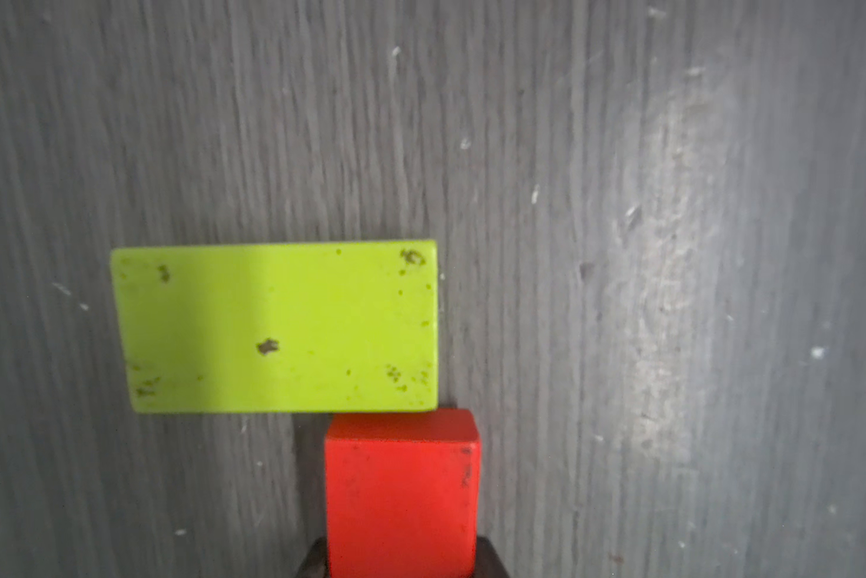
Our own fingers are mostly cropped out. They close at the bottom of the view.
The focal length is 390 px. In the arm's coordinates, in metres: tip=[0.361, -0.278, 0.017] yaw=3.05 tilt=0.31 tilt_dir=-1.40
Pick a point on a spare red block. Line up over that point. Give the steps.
Spare red block: pixel (400, 483)
Where the gripper would land: (395, 562)
Gap right in the image: about 0.002 m
Gap up in the image: about 0.029 m
Image right, in the arm's axes = (cos(yaw), sin(yaw)) = (cos(3.05), sin(3.05)) = (-0.996, 0.091)
Image up, in the arm's axes = (-sin(yaw), cos(yaw)) = (-0.091, -0.996)
Move = gap right * image right + gap up * image up = 0.002 * (-0.996, 0.091) + 0.029 * (-0.091, -0.996) = (-0.005, -0.029) m
Target = tip + move = (0.361, -0.278) + (-0.005, -0.029) = (0.356, -0.307) m
Length of the move = sqrt((-0.005)^2 + (-0.029)^2) = 0.029 m
Lined up before moving (within 0.02 m)? 0.029 >= 0.02, so no
